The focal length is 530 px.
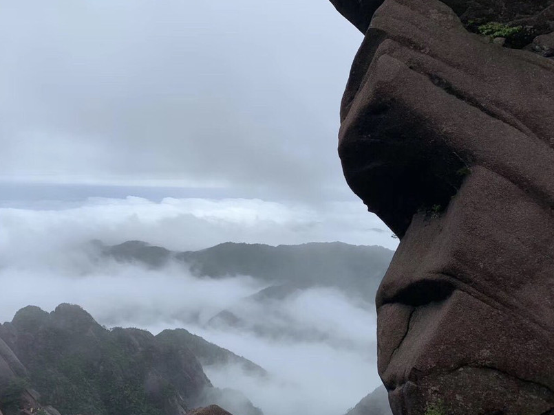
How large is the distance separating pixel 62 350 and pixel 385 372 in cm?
7809

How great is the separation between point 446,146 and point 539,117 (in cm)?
198

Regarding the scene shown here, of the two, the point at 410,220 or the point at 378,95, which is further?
the point at 410,220

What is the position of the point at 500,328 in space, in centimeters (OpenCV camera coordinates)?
(413, 223, 979)

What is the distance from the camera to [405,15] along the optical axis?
43.0 ft

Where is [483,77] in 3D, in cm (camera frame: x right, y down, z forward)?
(464, -293, 1190)

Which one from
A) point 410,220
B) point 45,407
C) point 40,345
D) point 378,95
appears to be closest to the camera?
point 378,95

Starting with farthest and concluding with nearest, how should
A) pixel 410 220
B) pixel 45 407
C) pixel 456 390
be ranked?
pixel 45 407, pixel 410 220, pixel 456 390

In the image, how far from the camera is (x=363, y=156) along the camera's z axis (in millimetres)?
13690

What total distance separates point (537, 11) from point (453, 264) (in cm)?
694

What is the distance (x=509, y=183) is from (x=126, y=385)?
74.2m

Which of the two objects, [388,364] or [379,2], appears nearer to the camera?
[388,364]

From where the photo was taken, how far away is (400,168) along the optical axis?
43.5ft

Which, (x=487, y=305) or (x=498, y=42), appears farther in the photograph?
(x=498, y=42)

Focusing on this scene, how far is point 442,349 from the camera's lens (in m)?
9.93

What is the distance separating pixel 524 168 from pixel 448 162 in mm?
1575

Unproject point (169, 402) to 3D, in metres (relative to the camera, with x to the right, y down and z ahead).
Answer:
(-15.51, 28.24, 77.73)

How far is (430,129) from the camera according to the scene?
1163 cm

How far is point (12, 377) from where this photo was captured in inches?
2128

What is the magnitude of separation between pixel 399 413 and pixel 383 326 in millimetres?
2266

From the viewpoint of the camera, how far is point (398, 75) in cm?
1201

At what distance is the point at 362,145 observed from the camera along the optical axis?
521 inches

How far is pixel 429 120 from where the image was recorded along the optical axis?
1161 centimetres
